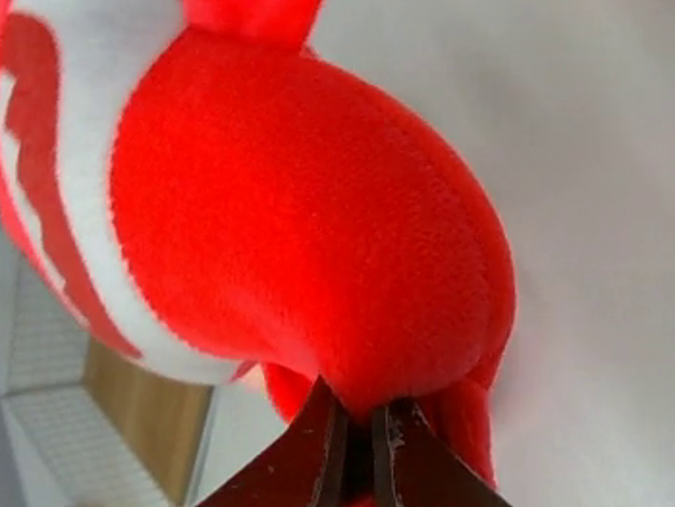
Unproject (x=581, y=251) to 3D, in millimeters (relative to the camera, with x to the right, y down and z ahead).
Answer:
(114, -1, 347)

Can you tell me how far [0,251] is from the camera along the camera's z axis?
0.95m

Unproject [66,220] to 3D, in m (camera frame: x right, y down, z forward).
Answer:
(-0.055, -0.007, 0.158)

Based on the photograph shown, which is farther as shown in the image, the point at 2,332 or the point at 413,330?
the point at 2,332

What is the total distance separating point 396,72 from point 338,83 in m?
0.31

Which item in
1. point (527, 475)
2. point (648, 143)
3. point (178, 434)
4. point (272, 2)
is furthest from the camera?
point (178, 434)

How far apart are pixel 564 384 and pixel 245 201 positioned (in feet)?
0.87

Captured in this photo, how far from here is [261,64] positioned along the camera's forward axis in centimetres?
14.0

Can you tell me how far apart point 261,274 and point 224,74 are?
3.8cm

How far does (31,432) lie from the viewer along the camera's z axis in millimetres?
901

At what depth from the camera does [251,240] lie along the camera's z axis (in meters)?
0.13

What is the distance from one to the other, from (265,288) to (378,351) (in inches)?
0.93

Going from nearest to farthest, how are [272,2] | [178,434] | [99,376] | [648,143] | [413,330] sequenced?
[413,330] → [272,2] → [648,143] → [178,434] → [99,376]

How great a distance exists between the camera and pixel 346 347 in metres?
0.12

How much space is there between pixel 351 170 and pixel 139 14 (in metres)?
0.06

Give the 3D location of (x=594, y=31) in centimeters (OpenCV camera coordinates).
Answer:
(11.7, -10.0, 33.8)

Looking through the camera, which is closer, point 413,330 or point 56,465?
point 413,330

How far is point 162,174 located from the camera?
0.14m

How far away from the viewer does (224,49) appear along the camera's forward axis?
144 mm

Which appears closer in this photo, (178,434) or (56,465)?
(178,434)

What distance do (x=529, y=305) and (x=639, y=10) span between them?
144 mm

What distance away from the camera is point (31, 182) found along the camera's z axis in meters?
0.16

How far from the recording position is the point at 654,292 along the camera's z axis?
32.1cm
